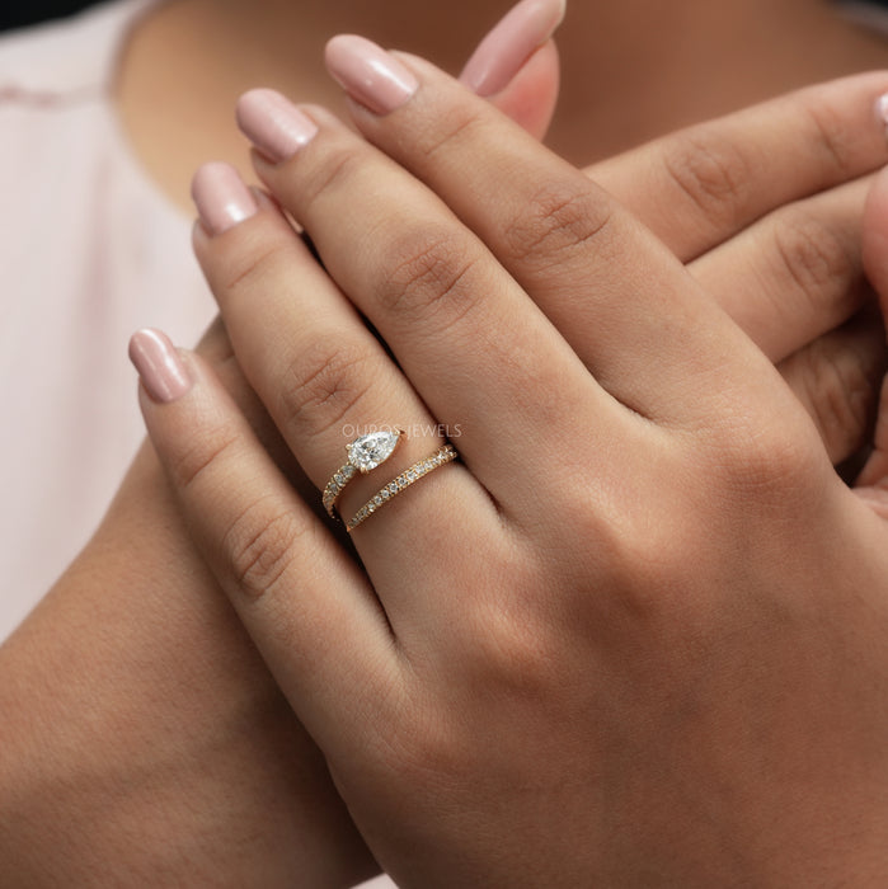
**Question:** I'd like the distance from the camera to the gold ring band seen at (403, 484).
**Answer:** Roughly 20.0cm from the viewpoint.

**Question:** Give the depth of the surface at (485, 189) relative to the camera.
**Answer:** Maybe 21.6cm.

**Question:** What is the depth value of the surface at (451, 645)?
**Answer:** Around 19.6cm.

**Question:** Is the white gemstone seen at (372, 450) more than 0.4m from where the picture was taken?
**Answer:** No

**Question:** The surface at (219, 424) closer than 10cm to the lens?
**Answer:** No

